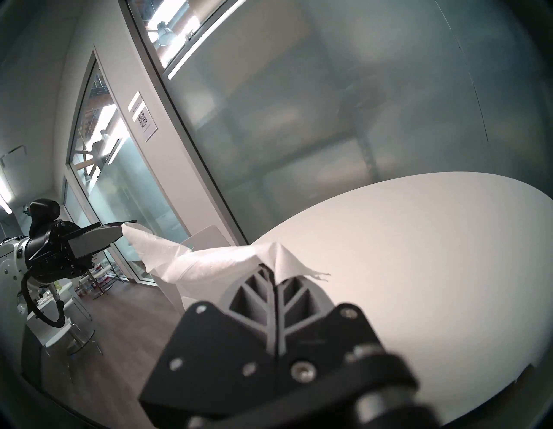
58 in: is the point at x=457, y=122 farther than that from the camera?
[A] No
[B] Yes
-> A
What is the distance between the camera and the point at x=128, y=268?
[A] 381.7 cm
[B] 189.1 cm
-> A
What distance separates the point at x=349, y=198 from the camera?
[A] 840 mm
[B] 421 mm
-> A
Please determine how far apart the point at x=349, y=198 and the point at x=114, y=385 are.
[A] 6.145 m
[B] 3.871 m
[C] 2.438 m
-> C
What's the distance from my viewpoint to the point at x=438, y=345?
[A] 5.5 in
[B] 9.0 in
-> B
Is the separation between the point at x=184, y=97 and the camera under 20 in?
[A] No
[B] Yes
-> A
